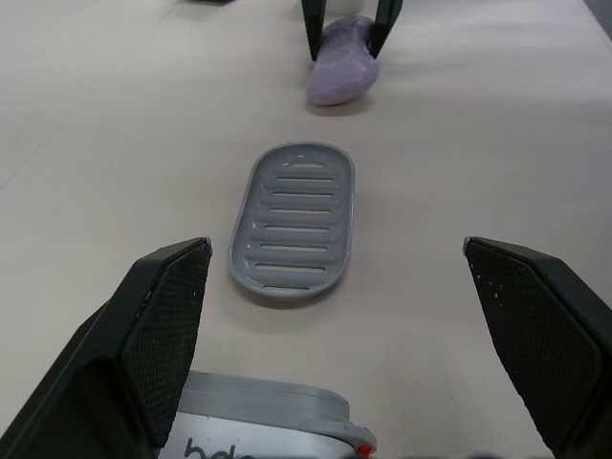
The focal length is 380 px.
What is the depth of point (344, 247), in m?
0.177
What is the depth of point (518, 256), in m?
0.079
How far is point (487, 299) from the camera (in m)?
0.093
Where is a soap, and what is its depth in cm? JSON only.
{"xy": [345, 71], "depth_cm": 24.5}
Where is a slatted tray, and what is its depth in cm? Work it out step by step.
Position in the image: (290, 246)
Edge pixels: (238, 217), (351, 224)
Size in pixels = √((351 - 238)² + (224 - 217)²) = 113 px
Real size ≈ 5.6 cm
Depth = focal length · real size / size in pixels = 380 · 5.6 / 113 = 18.8 cm
